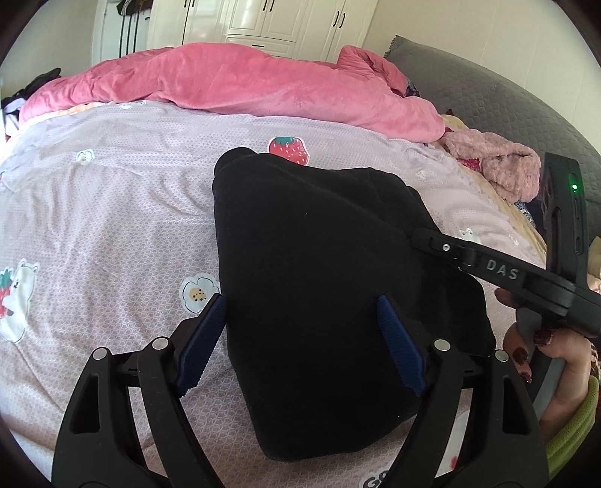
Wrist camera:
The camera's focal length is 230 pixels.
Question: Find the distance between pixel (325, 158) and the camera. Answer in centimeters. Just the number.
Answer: 33

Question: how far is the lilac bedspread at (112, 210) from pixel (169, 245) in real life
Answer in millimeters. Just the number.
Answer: 84

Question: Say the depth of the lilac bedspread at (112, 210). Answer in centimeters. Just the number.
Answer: 18

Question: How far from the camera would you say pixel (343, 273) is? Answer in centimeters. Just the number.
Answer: 14

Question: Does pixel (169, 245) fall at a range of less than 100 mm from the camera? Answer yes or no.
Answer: no

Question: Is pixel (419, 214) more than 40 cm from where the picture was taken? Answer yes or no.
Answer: no

